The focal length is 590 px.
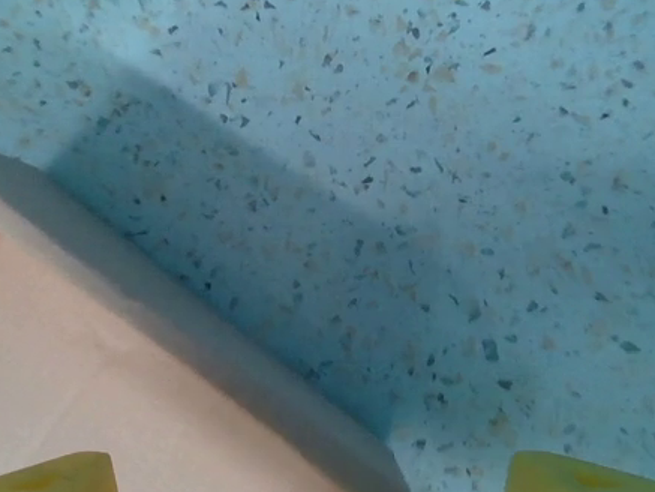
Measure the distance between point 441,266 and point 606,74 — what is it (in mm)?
53

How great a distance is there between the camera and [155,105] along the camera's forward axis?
5.26 inches

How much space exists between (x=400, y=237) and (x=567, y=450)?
0.06 metres

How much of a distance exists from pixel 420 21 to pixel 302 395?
0.08 m

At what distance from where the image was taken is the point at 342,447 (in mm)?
103

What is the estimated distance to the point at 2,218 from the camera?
0.299 feet

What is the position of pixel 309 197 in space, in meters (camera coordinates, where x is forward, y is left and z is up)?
(0.130, 0.004, 0.011)

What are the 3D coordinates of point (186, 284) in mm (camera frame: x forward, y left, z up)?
(131, 32, -9)

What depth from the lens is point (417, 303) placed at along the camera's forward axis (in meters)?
0.13

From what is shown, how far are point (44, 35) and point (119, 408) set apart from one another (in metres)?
0.09

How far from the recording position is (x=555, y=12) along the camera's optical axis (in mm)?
128

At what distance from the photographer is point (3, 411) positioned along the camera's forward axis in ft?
0.43

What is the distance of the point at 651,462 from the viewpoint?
0.403ft

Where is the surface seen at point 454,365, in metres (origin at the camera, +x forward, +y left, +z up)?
(0.126, -0.027, -0.026)

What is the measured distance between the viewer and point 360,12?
0.13 metres

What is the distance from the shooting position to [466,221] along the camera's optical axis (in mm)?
127

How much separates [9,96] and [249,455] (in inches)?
3.97

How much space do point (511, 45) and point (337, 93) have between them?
0.04 metres
